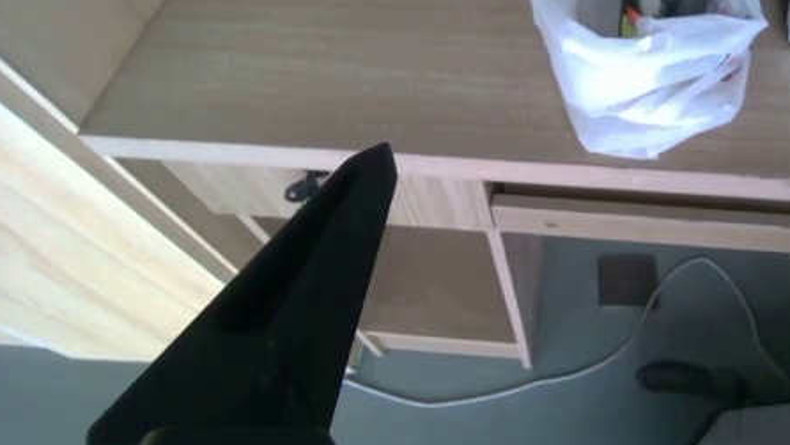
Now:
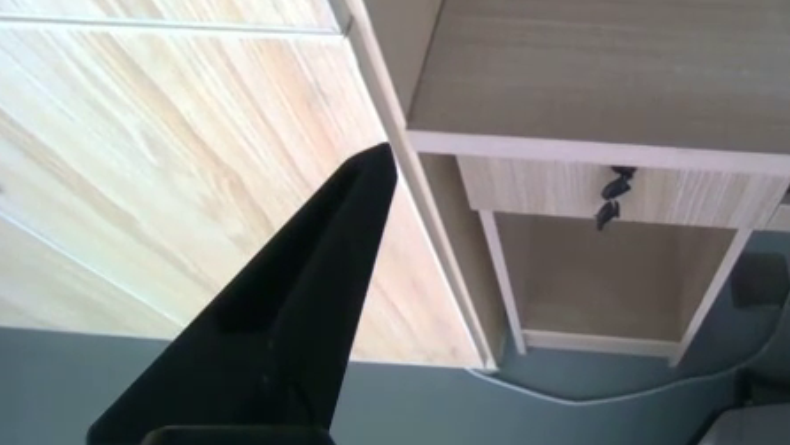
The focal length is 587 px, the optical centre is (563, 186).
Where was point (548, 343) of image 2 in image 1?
[401, 344]
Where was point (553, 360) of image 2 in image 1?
[410, 362]
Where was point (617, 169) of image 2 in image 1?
[309, 172]
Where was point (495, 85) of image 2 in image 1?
[179, 90]
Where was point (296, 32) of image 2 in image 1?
out of view
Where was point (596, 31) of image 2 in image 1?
[299, 35]
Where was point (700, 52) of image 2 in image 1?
[394, 55]
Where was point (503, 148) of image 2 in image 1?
[175, 151]
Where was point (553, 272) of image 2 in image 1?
[404, 273]
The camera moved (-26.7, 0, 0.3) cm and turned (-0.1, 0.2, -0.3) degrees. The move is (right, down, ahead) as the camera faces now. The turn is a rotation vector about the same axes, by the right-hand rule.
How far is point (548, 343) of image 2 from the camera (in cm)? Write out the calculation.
Same point in image 1: (401, 344)
Lens distortion: small
Corrected for the turn = (401, 344) rotated by (0.1, -0.2, 0.3) degrees = (398, 342)
Parallax in x = 398 - 548 = -150 px
Pixels from centre = 398 - 563 = -165 px
Depth = (focal length × move right - pixels from centre × move ahead) / parallax = (587 × (-26.7) - (-165) × 0.3) / (-150) = (-15672.9 - (-49.5)) / (-150) = -15623.4 / (-150) = 104.2 cm
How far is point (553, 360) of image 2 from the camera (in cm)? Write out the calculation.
Same point in image 1: (410, 362)
Lens distortion: small
Corrected for the turn = (410, 362) rotated by (0.1, -0.2, 0.3) degrees = (407, 360)
Parallax in x = 407 - 553 = -146 px
Pixels from centre = 407 - 563 = -156 px
Depth = (focal length × move right - pixels from centre × move ahead) / parallax = (587 × (-26.7) - (-156) × 0.3) / (-146) = (-15672.9 - (-46.8)) / (-146) = -15626.1 / (-146) = 107.0 cm
